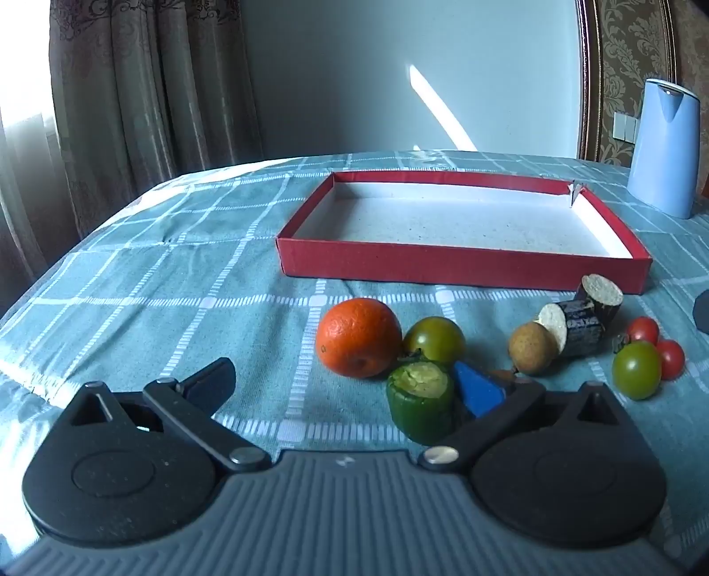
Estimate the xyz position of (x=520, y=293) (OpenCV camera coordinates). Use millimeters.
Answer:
(129, 10, 219)

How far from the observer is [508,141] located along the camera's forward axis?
95.6cm

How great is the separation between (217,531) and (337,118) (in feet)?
4.139

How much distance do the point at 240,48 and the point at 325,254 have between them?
1.242 meters

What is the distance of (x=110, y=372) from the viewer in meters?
0.180

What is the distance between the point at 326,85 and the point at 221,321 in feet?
3.675

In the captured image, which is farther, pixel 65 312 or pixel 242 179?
pixel 242 179

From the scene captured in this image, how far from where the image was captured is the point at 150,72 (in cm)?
65.9

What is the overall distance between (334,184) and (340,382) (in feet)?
0.917

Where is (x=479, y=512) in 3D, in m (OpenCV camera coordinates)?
(0.023, 0.040, 0.043)

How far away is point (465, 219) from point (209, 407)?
300 mm

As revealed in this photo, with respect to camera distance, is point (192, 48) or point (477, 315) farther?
point (192, 48)

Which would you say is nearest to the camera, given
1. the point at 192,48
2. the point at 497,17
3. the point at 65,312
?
the point at 65,312

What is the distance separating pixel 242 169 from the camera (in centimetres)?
60.0

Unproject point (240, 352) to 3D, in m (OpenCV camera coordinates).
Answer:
(-0.063, 0.044, 0.193)

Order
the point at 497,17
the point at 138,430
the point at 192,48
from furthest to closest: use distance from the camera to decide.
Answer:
the point at 192,48
the point at 497,17
the point at 138,430

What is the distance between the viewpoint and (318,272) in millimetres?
252

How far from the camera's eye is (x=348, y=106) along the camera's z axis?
1.085 meters

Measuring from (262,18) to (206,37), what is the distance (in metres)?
0.246

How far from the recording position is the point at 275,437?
5.65 inches

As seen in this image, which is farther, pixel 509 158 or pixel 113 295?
pixel 509 158

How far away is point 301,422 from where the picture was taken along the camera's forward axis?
0.151 meters

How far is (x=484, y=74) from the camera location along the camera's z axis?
33.84 inches
